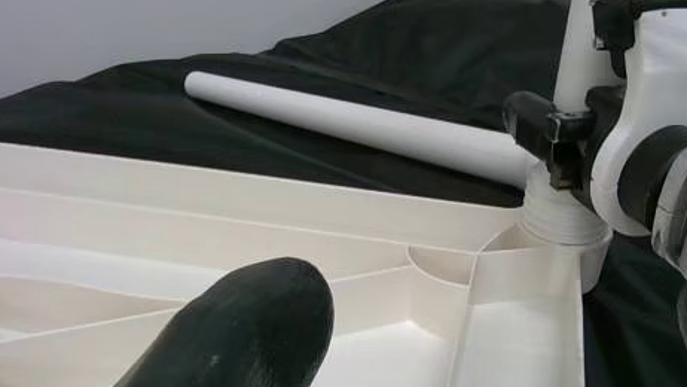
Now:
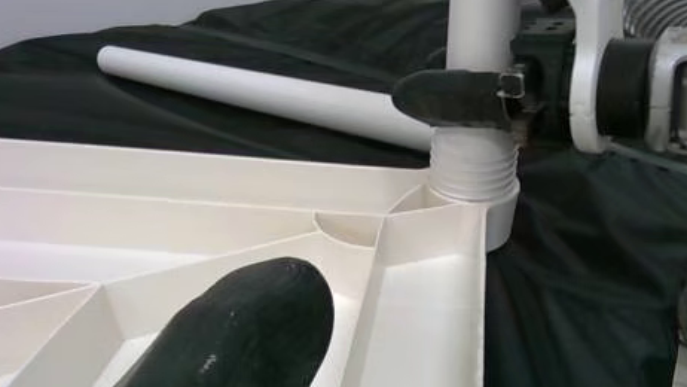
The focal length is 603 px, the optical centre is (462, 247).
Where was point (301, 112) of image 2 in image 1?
[378, 140]
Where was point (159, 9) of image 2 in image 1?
[238, 38]
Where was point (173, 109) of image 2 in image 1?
[256, 133]
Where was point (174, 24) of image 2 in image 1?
[252, 53]
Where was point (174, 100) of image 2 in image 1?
[257, 125]
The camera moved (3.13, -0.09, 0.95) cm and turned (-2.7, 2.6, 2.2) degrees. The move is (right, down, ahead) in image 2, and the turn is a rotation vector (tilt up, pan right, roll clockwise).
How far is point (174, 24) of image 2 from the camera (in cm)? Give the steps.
In image 1: (252, 53)
Lens distortion: small
With the camera's turn undone = (252, 53) rotated by (2.7, -2.6, -2.2) degrees = (209, 26)
Disparity in x = 209 - 174 = 35 px
Pixels from centre = 209 - 462 = -253 px
Depth = (focal length × move right - pixels from centre × move ahead) / disparity = (603 × 3.13 - (-253) × 0.95) / 35 = (1887.39 - (-240.35)) / 35 = 2127.74 / 35 = 60.8 cm
